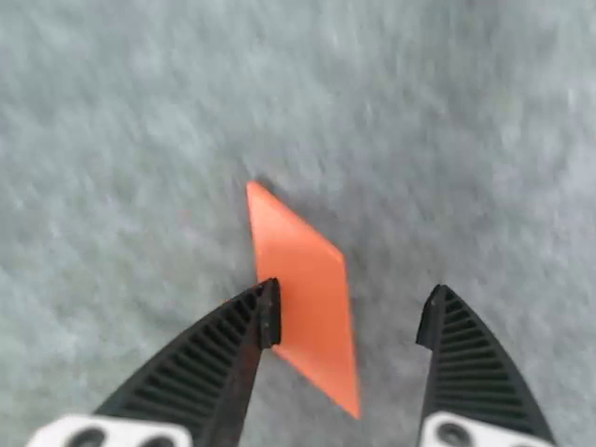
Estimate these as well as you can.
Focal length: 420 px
Q: How far from the camera would you say the point at (217, 99) is? Give it in centimetres.
A: roughly 12.6 centimetres
Q: I'd like the distance from the camera to the orange parallelogram near (302, 290). Give it in centimetres.
A: roughly 12.1 centimetres
Q: Depth of the point at (32, 35) from the viewer? Give it in centimetres.
A: roughly 11.8 centimetres
Q: The point at (119, 328) — depth? Give it in centimetres.
A: roughly 12.5 centimetres
